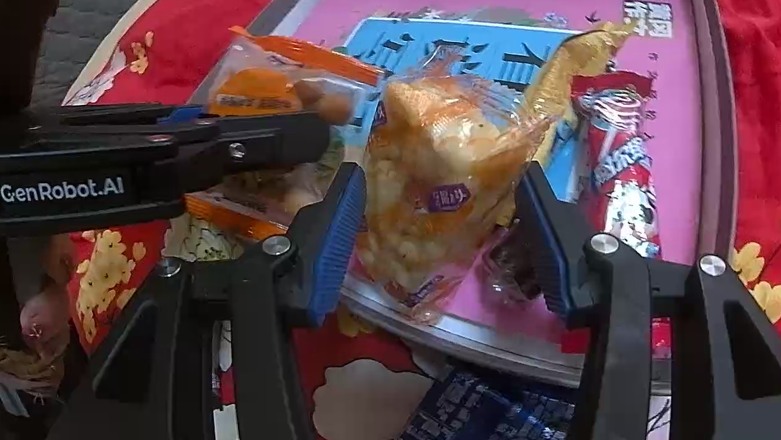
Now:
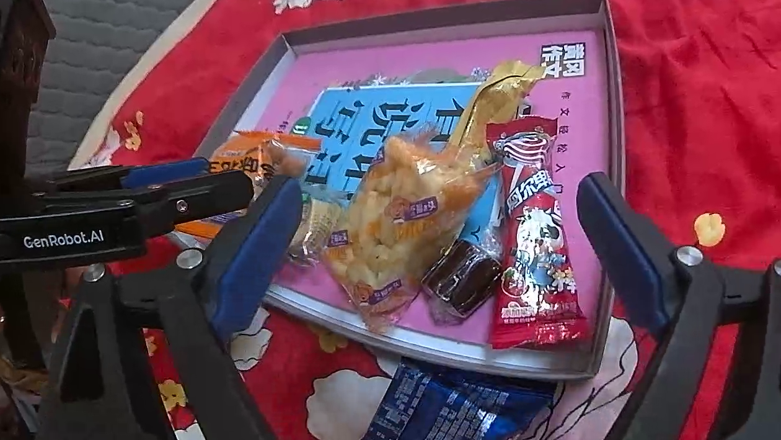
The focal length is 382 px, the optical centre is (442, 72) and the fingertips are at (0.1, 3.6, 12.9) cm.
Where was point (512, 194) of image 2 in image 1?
[603, 164]
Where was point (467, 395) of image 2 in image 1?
[531, 409]
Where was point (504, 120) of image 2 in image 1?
[593, 73]
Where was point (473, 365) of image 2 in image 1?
[532, 369]
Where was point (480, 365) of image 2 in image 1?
[540, 369]
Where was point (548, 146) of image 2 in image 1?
[641, 110]
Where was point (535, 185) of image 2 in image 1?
[631, 155]
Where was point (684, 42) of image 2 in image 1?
[774, 22]
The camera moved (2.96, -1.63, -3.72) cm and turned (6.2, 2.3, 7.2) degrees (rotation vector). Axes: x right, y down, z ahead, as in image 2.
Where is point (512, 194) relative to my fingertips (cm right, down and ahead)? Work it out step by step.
Match in image 1: (603, 164)
Lens distortion: too large to triangulate
Depth ≈ 16.7 cm
Right of the camera ≈ 3.3 cm
Down from the camera ≈ 5.6 cm
Offset = (right, down, depth) - fingertips = (3.3, 5.6, 16.7) - (0.1, 3.6, 12.9) = (3.2, 2.0, 3.8) cm
Is that point where the fingertips would close? no
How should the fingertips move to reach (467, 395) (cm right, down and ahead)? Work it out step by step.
Match in image 1: (531, 409)
Lens distortion: too large to triangulate
Depth ≈ 11.2 cm
Right of the camera ≈ 1.0 cm
Down from the camera ≈ 13.0 cm
Offset = (right, down, depth) - fingertips = (1.0, 13.0, 11.2) - (0.1, 3.6, 12.9) = (0.9, 9.4, -1.7) cm
Is that point where the fingertips would close? no
